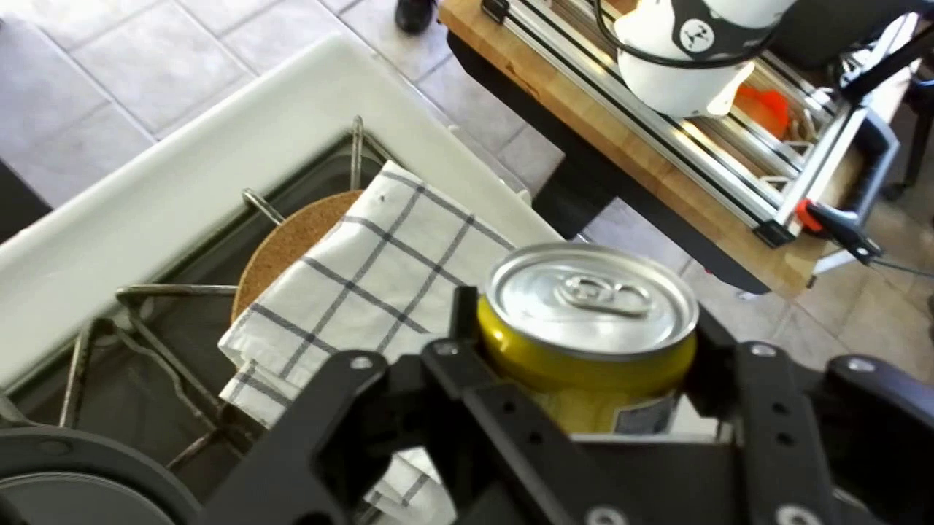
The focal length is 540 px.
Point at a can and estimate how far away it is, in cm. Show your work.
Position in the image: (588, 312)
Opposite edges: (478, 310), (689, 367)
Apparent size = sqrt((689 - 478)**2 + (367 - 310)**2) = 219 px
True size ~ 5.4 cm
Distance = focal length * true size / apparent size = 540 * 5.4 / 219 = 13.3 cm
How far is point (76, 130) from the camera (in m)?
1.305
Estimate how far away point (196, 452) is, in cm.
33.5
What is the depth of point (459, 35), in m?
0.753
